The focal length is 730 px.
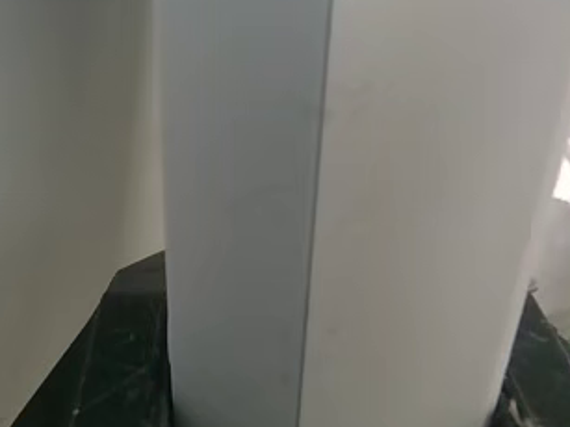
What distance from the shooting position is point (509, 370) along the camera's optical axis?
6.6cm

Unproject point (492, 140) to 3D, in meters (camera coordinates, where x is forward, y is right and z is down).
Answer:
(0.055, 0.015, -0.005)

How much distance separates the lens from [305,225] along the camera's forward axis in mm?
54

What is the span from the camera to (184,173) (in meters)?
0.055

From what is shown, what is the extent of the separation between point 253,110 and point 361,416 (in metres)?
0.027

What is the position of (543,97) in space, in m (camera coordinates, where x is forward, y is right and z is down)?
(0.055, 0.019, -0.009)

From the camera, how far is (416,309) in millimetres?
58

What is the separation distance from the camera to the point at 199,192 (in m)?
0.055

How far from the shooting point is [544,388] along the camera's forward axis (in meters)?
0.065

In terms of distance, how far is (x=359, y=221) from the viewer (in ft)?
0.177

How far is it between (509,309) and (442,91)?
19mm

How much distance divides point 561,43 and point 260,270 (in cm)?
2.8

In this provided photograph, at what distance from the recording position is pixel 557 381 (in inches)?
2.59

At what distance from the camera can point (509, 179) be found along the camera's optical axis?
0.186ft

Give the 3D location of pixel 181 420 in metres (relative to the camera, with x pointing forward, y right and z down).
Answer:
(0.064, -0.009, 0.018)

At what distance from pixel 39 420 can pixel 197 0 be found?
0.037m
